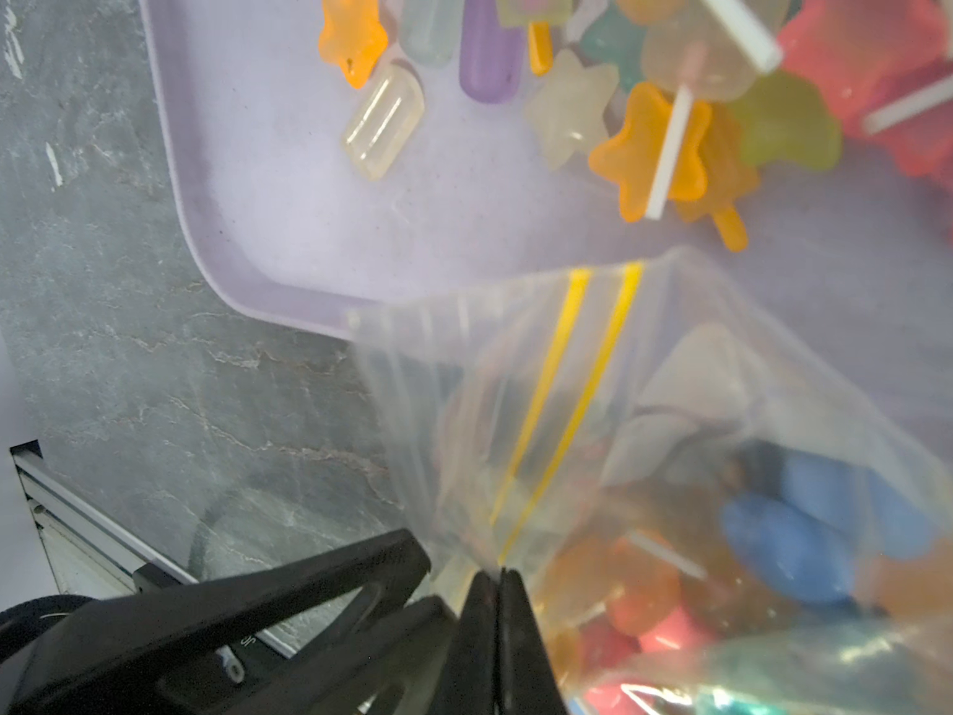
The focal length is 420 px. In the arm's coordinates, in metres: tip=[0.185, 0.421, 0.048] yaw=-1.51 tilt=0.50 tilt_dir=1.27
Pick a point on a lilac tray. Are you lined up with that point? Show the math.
Lilac tray: at (948, 329)
Where the gripper would land: (517, 560)
Error right in the image ~ 0.075 m
Error up in the image ~ 0.061 m
Image right, in the arm's axes = (cos(yaw), sin(yaw)) = (cos(-1.51), sin(-1.51)) = (0.061, -0.998)
Image up, in the arm's axes = (-sin(yaw), cos(yaw)) = (0.998, 0.061)
Move = error right * image right + error up * image up = 0.075 * (0.061, -0.998) + 0.061 * (0.998, 0.061) = (0.065, -0.071) m
Target = tip + move = (0.185, 0.421) + (0.065, -0.071) = (0.250, 0.350) m
Distance to move = sqrt(0.065**2 + (-0.071)**2) = 0.096 m
Lined up (within 0.02 m)? 0.096 >= 0.02, so no
